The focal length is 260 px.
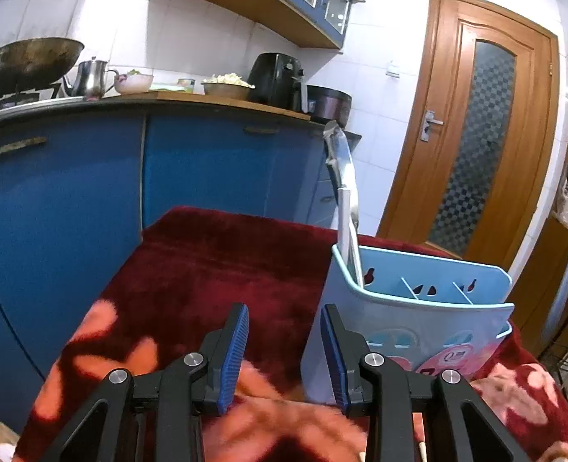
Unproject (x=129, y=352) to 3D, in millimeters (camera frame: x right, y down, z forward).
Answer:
(-130, 100, 171)

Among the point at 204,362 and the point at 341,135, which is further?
the point at 341,135

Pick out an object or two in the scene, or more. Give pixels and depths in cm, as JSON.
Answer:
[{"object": "metal utensil", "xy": [345, 191], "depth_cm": 16.4}, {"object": "red blanket", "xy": [209, 258], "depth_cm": 30.9}, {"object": "light blue utensil holder", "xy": [410, 317], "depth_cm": 12.7}]

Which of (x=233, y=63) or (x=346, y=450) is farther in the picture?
(x=233, y=63)

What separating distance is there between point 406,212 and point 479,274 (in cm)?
128.3

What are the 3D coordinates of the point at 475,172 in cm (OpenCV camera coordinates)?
(102.5, -32.8, 109.0)

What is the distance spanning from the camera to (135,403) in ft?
0.19

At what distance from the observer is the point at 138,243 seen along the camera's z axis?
1.693 feet

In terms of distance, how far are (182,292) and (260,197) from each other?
0.64 meters

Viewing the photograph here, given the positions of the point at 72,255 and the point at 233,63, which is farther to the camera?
the point at 233,63

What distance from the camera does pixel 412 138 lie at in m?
1.23

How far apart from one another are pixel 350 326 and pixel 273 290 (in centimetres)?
15.3

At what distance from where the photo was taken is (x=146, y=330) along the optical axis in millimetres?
196

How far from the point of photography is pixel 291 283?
0.973 ft

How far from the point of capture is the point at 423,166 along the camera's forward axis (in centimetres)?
124.1

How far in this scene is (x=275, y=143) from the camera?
2.656 ft

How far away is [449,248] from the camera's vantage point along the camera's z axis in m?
1.27

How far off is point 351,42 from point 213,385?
5.630 ft
